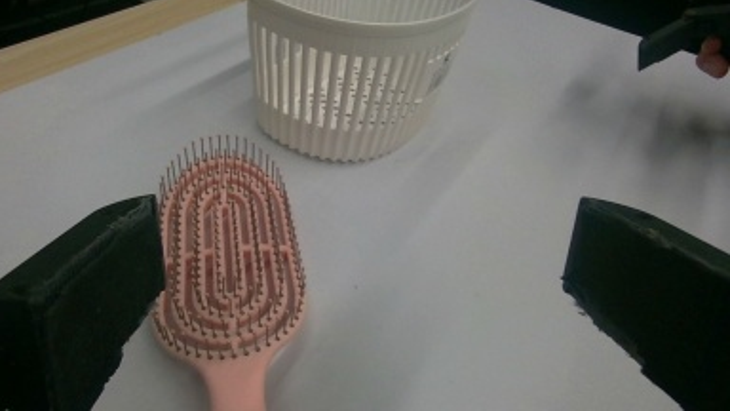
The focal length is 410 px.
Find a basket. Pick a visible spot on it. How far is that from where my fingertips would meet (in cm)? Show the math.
Where the fingertips would meet: pixel (362, 210), depth ~ 11.4 cm
Basket: pixel (337, 82), depth ~ 22.9 cm
Ahead = object depth - fingertip depth = 22.9 - 11.4 = 11.5 cm
Right of the fingertips ~ -0.4 cm
Down from the fingertips ~ -6.3 cm
Total distance = sqrt(ahead**2 + right**2 + down**2) = sqrt(11.5**2 + (-0.4)**2 + (-6.3)**2) = 13.1 cm
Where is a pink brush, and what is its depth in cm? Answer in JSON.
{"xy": [230, 303], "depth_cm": 18.7}
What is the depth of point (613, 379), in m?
0.20
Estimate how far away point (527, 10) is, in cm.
49.7
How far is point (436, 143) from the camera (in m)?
0.31
